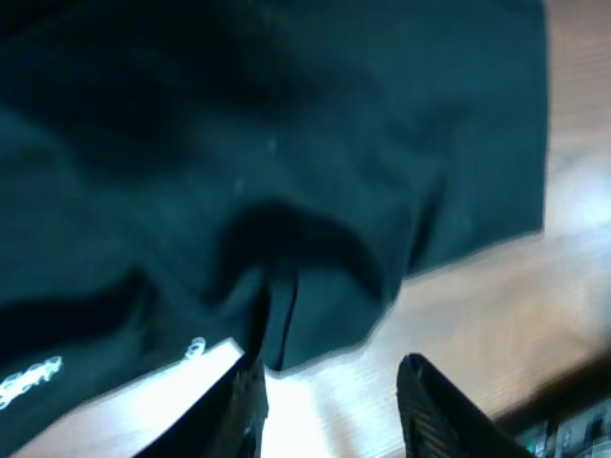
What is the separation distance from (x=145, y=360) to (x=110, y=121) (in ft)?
0.334

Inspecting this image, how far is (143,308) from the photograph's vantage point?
176mm

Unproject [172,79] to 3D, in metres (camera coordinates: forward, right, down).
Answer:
(0.160, -0.050, -0.057)

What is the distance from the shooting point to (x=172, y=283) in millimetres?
175

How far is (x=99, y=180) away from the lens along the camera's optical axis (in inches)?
6.10

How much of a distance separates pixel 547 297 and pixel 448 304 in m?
0.089

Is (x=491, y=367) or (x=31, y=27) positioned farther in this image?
(x=491, y=367)

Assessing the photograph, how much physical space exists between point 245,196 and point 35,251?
3.17 inches

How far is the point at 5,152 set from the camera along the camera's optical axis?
5.72 inches

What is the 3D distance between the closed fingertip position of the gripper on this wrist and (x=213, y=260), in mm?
95

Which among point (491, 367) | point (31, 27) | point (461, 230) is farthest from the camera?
point (491, 367)

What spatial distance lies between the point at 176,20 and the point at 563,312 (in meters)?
0.314

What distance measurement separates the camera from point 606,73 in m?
0.231

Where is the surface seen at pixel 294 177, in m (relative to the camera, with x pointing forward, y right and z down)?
(0.182, -0.004, -0.023)

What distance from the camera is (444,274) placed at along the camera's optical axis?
0.246m

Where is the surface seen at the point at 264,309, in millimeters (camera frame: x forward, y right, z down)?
(180, -17, 35)

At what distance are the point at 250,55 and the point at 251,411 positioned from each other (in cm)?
13.5

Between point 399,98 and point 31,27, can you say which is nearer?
point 31,27

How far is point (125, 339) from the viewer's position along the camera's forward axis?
0.175 meters

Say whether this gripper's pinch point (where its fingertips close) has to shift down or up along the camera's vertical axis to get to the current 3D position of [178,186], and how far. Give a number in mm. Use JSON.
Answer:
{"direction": "up", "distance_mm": 50}

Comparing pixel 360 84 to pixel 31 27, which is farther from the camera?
pixel 360 84

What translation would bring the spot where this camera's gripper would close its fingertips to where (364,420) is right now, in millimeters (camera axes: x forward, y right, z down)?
(173, 34, 92)

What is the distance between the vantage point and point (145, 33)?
6.12 inches

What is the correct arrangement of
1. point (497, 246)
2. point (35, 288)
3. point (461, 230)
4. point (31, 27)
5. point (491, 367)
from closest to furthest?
point (31, 27), point (35, 288), point (461, 230), point (497, 246), point (491, 367)

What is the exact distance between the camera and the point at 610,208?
0.275 m

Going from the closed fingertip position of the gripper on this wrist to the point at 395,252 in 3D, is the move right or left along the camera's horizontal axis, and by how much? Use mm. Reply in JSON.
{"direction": "right", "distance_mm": 40}
